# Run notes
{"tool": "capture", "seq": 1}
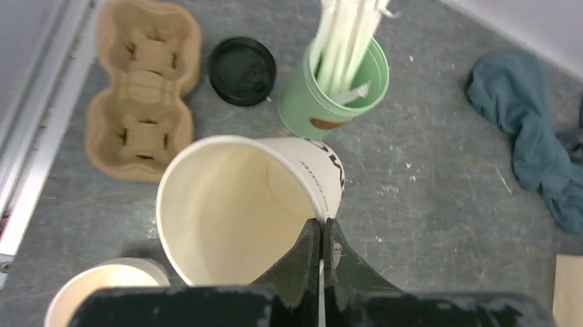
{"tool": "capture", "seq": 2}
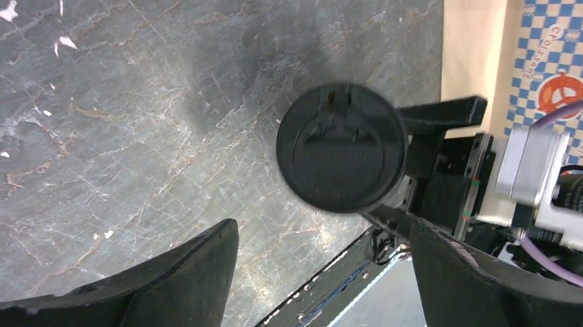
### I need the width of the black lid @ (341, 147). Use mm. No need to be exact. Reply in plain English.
Edge to edge, the black lid @ (341, 147) spans 84 mm.

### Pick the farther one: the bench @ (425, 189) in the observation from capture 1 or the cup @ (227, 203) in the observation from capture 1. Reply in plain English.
Of the bench @ (425, 189) in the observation from capture 1 and the cup @ (227, 203) in the observation from capture 1, the camera is farther from the bench.

